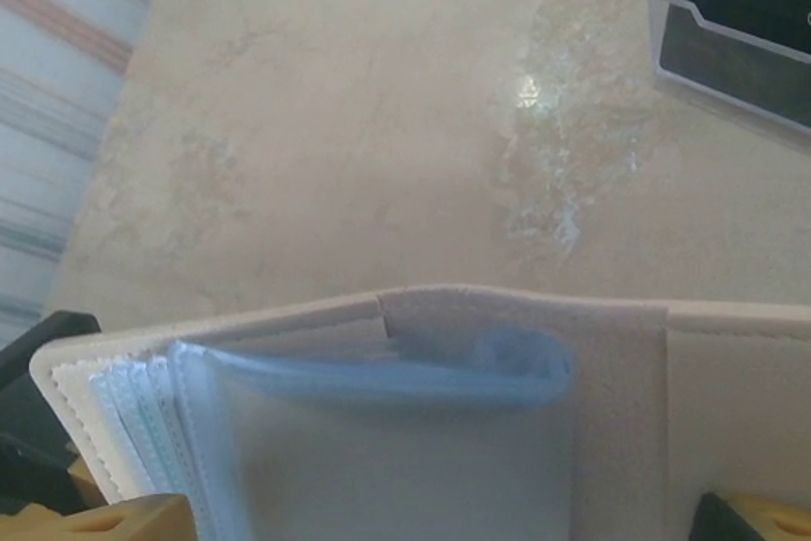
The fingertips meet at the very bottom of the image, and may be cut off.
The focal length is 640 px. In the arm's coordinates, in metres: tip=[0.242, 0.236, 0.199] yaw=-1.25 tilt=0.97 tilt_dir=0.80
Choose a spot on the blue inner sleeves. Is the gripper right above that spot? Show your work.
Blue inner sleeves: pixel (397, 509)
Spot straight below the gripper: (460, 524)
Error right in the picture ≈ -0.010 m
Error up in the picture ≈ 0.002 m
Picture right, in the arm's axes = (cos(yaw), sin(yaw)) = (cos(-1.25), sin(-1.25)) = (0.315, -0.949)
Picture up, in the arm's axes = (-sin(yaw), cos(yaw)) = (0.949, 0.315)
Move = error right · picture right + error up · picture up = -0.010 · (0.315, -0.949) + 0.002 · (0.949, 0.315) = (-0.001, 0.010) m
Target = tip + move = (0.242, 0.236) + (-0.001, 0.010) = (0.241, 0.246) m
Distance to move = √((-0.001)² + 0.010²) = 0.010 m
Lined up (within 0.02 m)? 0.010 < 0.02, so yes
